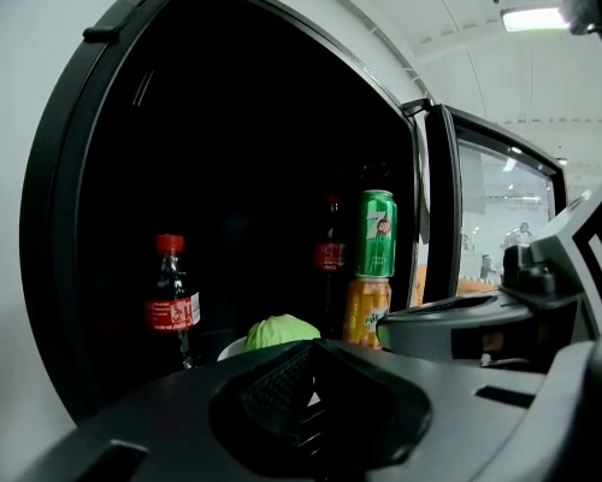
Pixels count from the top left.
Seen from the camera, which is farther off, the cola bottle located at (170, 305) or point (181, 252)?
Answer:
point (181, 252)
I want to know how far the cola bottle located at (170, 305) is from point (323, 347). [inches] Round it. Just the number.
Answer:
6
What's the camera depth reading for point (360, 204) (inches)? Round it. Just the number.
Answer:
8
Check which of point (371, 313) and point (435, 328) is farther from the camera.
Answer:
point (371, 313)
